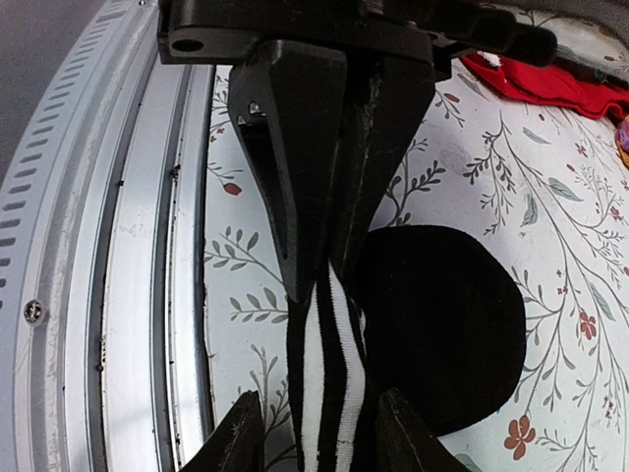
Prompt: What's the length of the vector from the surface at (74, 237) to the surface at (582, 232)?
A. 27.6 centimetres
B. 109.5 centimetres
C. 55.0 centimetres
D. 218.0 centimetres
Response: A.

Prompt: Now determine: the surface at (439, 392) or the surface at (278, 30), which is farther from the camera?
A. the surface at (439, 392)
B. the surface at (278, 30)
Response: A.

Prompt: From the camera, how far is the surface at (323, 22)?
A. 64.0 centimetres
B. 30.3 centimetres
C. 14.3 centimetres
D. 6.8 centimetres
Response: D.

